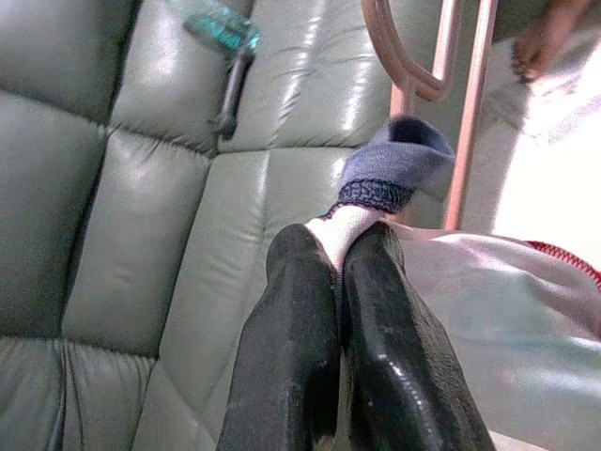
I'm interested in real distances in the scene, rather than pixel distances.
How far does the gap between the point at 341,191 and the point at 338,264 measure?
0.02 m

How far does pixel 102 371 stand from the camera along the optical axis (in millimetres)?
882

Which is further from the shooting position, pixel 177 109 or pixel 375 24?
pixel 177 109

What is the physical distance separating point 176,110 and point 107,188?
25.0 centimetres

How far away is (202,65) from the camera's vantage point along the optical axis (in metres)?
0.91

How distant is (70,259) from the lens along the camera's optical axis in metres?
0.89

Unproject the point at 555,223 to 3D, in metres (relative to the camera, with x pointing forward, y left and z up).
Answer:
(0.725, -0.494, 0.005)

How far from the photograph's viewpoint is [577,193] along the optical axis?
0.71 meters

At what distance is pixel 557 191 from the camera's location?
28.95 inches

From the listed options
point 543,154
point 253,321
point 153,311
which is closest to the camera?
point 253,321

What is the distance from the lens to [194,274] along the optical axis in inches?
32.86

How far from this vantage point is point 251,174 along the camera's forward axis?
77.3 centimetres

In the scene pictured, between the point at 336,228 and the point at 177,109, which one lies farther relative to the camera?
the point at 177,109

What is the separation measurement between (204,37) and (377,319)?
99.9 centimetres

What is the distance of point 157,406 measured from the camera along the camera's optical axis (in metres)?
0.83

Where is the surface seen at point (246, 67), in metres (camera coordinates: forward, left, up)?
(0.886, 0.132, 0.375)

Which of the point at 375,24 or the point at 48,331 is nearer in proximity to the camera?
the point at 375,24

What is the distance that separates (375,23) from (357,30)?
0.54 meters

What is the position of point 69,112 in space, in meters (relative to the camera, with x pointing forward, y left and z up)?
(0.878, 0.550, 0.267)

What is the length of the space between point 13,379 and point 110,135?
590mm

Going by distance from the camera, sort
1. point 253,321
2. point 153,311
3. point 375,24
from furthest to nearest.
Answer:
1. point 153,311
2. point 375,24
3. point 253,321

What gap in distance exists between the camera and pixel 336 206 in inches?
3.39

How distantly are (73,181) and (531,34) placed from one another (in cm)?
109.3
